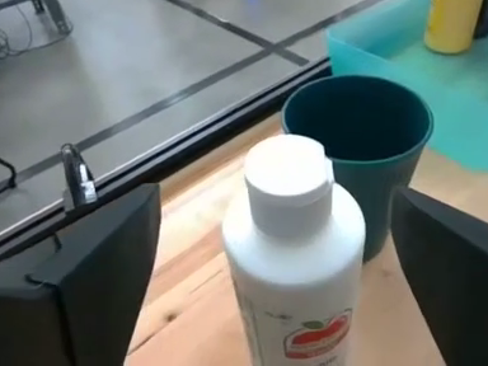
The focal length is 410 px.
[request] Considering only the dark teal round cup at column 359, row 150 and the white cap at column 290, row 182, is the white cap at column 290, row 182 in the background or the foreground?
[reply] The foreground
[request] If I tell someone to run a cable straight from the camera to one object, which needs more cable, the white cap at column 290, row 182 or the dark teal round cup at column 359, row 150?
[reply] The dark teal round cup
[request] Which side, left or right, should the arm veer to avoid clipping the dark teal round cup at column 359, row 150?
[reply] Left
